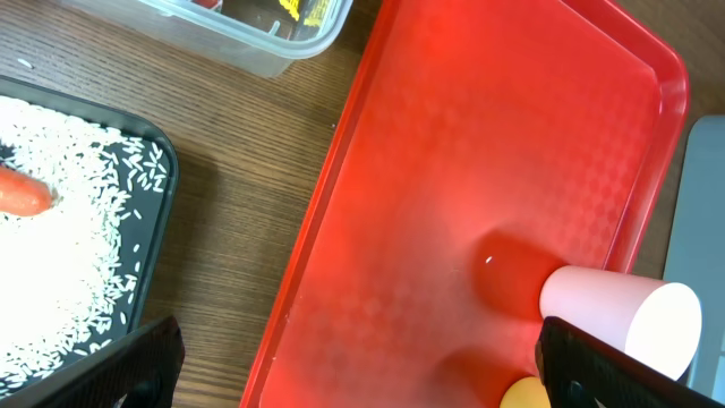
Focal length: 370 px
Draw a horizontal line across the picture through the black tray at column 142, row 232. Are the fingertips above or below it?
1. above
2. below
2.
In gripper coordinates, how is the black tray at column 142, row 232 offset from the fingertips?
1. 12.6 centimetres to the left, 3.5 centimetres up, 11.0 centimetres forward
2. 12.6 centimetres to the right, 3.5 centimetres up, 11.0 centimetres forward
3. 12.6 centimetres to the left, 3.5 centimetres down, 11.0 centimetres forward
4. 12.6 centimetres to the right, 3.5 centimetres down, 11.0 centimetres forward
3.
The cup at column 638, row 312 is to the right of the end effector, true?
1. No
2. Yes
2.
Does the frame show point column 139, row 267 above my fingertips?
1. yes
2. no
1.
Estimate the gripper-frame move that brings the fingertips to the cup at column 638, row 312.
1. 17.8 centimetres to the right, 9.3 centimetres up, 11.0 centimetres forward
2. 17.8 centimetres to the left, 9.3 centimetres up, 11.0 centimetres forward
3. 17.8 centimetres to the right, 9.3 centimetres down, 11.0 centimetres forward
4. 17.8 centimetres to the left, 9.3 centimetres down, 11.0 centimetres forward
3.
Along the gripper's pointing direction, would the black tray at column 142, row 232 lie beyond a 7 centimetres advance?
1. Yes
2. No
1.
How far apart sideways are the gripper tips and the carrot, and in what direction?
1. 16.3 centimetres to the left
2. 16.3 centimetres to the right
1.
